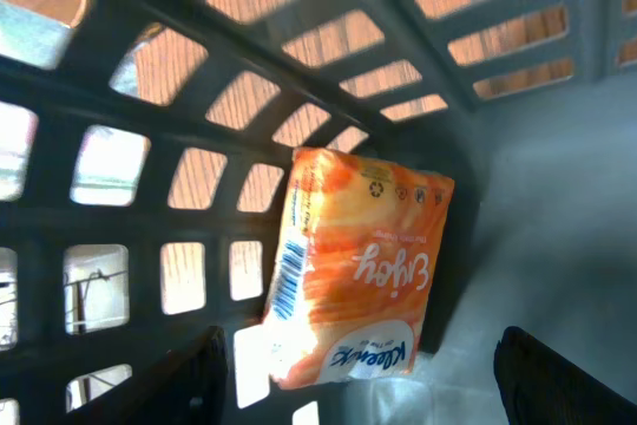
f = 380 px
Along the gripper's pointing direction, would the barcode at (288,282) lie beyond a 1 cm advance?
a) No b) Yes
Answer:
b
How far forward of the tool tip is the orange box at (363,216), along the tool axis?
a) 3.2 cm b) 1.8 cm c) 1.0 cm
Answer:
a
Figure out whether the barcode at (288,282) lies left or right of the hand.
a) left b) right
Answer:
a
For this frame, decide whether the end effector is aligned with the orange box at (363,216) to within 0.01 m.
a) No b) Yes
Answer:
a
